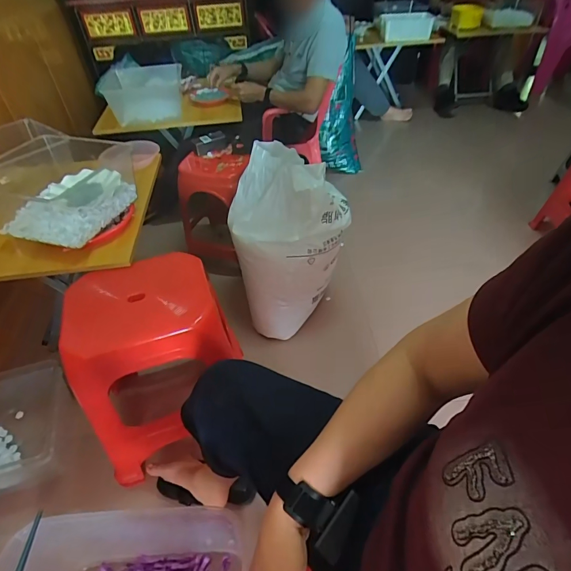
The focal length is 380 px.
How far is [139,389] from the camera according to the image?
1278 millimetres

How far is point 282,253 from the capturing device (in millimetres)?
1121

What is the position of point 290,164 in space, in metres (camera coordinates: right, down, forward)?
(0.014, -0.317, 0.991)

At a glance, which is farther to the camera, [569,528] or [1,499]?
[1,499]

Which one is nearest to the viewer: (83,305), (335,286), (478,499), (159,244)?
(478,499)

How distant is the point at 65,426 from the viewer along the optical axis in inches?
42.35

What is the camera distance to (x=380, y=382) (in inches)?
16.31

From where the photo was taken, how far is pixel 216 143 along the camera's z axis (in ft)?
4.942

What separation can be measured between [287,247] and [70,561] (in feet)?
3.013

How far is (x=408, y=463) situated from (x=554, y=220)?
193.6 centimetres

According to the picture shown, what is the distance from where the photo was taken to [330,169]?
2166mm

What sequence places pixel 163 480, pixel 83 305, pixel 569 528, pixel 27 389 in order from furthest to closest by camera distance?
pixel 27 389
pixel 163 480
pixel 83 305
pixel 569 528

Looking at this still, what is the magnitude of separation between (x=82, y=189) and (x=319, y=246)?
68.7cm

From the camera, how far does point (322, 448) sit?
411 millimetres

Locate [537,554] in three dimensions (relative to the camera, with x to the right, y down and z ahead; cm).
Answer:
(12.4, 13.2, 18.5)

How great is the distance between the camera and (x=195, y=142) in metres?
1.496

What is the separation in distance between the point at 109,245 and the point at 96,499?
774 millimetres

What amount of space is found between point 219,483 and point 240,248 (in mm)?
678

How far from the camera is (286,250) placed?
111.2 cm

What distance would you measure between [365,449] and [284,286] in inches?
32.58

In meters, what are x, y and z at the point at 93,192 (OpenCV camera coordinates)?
(-0.531, -0.257, 1.044)

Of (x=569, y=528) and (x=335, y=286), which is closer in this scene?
(x=569, y=528)

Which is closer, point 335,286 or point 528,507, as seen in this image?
point 528,507
